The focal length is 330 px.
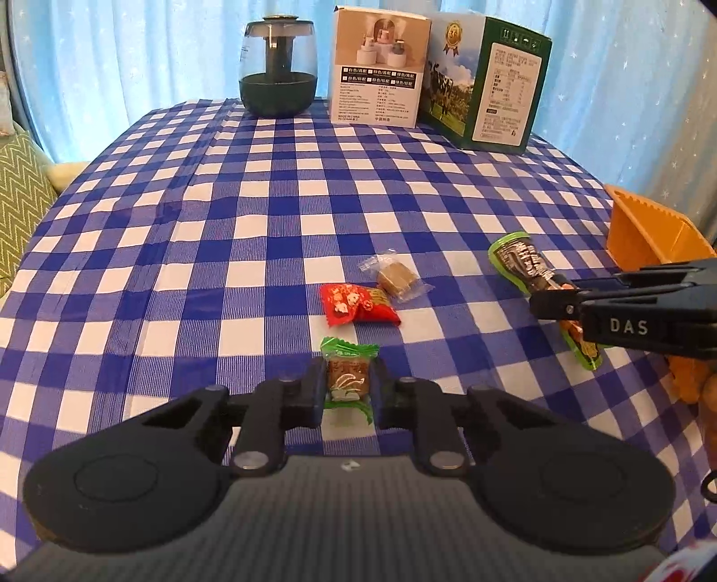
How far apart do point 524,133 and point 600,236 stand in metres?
0.204

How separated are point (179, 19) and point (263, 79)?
0.456 metres

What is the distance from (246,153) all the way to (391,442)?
341mm

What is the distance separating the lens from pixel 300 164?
34.4 centimetres

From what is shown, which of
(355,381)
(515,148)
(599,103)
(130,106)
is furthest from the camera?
(130,106)

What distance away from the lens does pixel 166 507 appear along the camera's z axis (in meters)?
0.042

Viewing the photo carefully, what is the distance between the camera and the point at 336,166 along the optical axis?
34.7 cm

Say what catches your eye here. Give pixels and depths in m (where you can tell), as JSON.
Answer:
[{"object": "small green-wrapped candy", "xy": [348, 379], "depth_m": 0.140}, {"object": "green box", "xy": [489, 83], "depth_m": 0.359}, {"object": "clear-wrapped brown candy", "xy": [395, 278]}, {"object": "dark glass jar", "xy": [278, 67]}, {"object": "beige box", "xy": [379, 67], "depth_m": 0.403}, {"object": "red-wrapped candy", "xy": [359, 305], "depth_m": 0.197}]

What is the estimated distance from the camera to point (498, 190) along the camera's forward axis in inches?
13.80

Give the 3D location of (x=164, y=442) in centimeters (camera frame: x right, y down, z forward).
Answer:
(-4.0, 3.5, 5.9)

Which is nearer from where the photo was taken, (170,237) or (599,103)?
(170,237)

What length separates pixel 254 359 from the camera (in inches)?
7.25

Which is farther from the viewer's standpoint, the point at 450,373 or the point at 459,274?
the point at 459,274

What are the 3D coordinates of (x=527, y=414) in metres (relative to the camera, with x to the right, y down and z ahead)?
(0.047, 0.035, 0.075)

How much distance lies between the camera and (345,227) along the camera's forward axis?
275mm

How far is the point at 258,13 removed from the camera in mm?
545

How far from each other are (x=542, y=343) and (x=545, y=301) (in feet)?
0.152

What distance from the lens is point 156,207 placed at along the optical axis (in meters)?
0.274
